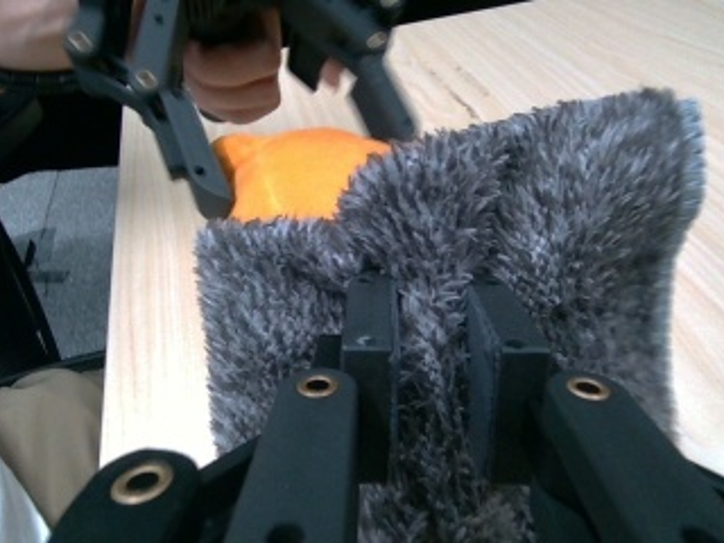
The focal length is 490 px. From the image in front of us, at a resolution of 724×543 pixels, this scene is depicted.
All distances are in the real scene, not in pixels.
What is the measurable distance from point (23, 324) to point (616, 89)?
0.554m

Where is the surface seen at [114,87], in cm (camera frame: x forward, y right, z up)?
(15.5, -7.7, 5.8)

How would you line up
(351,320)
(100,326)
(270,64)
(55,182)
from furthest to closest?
(55,182) > (100,326) > (270,64) > (351,320)

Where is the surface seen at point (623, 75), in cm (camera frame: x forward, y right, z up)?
(40.2, 21.8, 16.3)

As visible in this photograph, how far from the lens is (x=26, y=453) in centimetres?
29.4

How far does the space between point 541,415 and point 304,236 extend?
1.95 inches

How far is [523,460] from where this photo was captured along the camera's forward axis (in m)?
0.077

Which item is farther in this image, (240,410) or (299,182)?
(299,182)

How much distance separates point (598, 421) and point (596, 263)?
0.128 feet

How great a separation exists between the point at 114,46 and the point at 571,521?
0.583ft

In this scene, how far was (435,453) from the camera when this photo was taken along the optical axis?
0.086m

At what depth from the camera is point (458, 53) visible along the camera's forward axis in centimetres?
45.4

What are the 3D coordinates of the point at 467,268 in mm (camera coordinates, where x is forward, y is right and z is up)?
(91, 20, 1)

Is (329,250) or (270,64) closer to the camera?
(329,250)

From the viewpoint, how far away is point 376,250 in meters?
0.090

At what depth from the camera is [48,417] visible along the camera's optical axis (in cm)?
30.9

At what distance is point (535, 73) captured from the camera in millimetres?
415

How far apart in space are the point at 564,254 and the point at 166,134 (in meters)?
0.122

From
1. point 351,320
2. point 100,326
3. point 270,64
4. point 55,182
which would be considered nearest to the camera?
point 351,320

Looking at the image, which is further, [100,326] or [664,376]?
[100,326]

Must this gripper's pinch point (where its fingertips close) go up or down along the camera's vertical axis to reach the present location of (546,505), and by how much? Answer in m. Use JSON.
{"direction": "down", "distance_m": 0.024}

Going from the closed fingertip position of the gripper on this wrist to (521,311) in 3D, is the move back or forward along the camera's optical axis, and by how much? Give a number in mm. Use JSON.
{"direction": "back", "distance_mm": 31}

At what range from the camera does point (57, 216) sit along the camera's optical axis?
1481 millimetres

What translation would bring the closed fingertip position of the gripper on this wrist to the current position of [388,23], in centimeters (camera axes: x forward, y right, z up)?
(7.5, -0.2, 10.3)

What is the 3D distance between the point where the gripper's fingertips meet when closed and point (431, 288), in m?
0.023

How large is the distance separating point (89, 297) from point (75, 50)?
1.242 metres

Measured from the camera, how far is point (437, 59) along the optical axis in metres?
0.447
